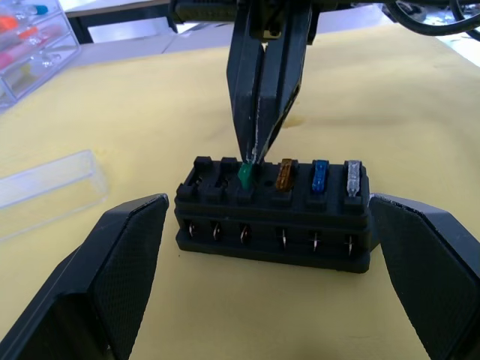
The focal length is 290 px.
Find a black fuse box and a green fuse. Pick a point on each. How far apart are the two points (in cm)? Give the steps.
Black fuse box: pixel (297, 226), depth ≈ 12.9 cm
Green fuse: pixel (247, 166), depth ≈ 13.5 cm
Gap across the image ≈ 3.4 cm
Depth gap = 13.5 − 12.9 = 0.6 cm
Total distance = √(gap across the image² + depth gap²) = √(3.4² + 0.6²) = 3.5 cm
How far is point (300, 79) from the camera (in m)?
0.123
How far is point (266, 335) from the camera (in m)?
0.114
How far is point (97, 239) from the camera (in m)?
0.068
